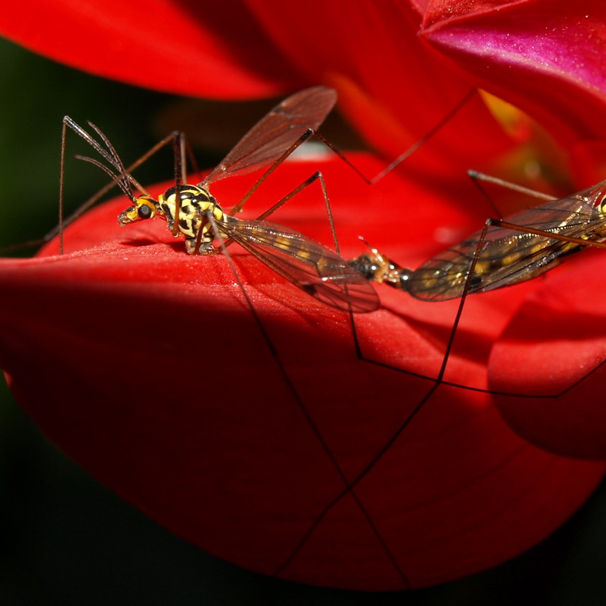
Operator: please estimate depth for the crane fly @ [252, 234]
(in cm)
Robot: About 8.6 centimeters
